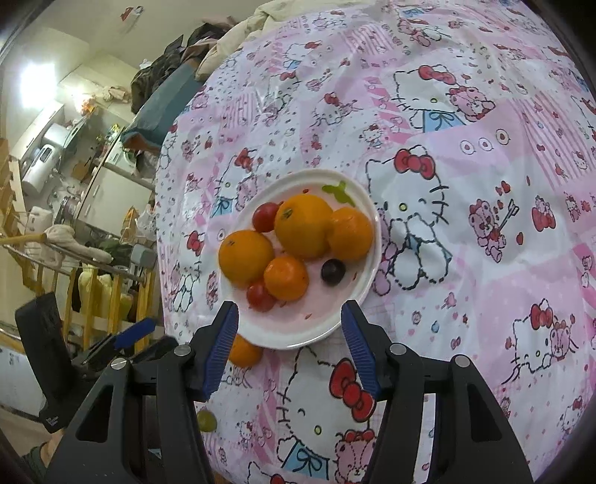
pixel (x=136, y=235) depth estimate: 69in.
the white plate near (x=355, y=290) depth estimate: 7in.
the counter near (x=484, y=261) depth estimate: 5in.
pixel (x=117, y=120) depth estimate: 76in.
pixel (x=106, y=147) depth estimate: 76in.
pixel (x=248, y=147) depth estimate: 14in.
